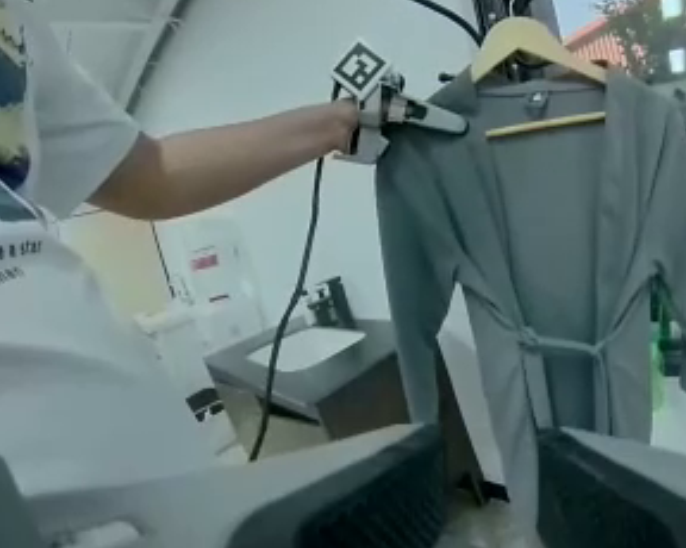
Question: How much extra depth does the sink located at (313, 360) have over the surface at (670, 182)?
(a) 147.3 centimeters (b) 80.2 centimeters
Answer: (b) 80.2 centimeters

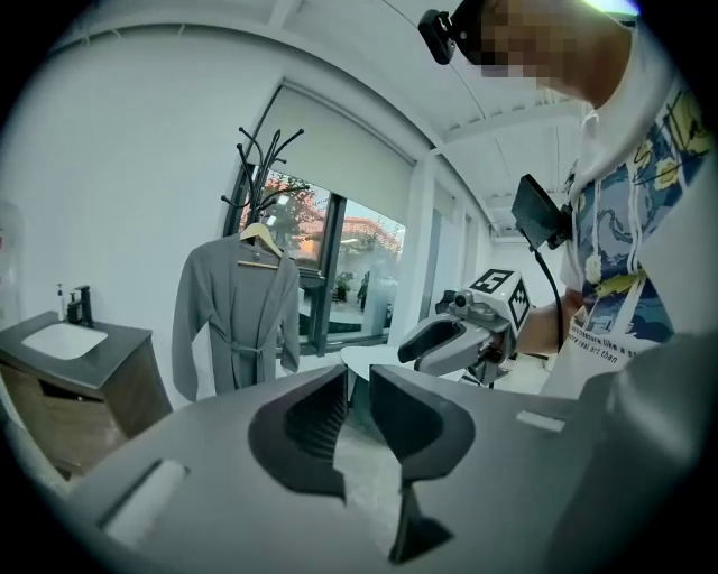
Question: How much extra depth does the surface at (380, 167) have over the surface at (228, 168)?
(a) 123.7 centimeters (b) 78.2 centimeters
Answer: (b) 78.2 centimeters

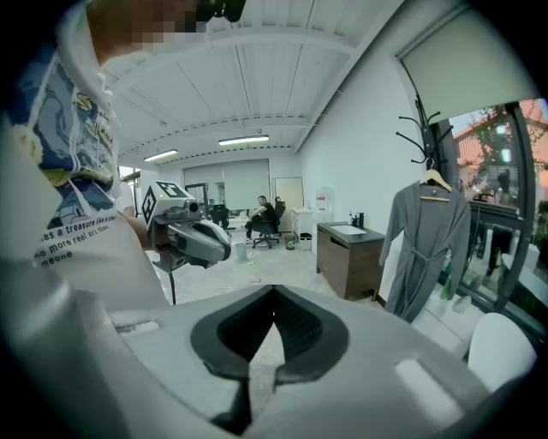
Question: How much extra depth does the surface at (264, 213) have over the surface at (332, 208)?
(a) 112.1 centimeters (b) 63.3 centimeters
Answer: (b) 63.3 centimeters

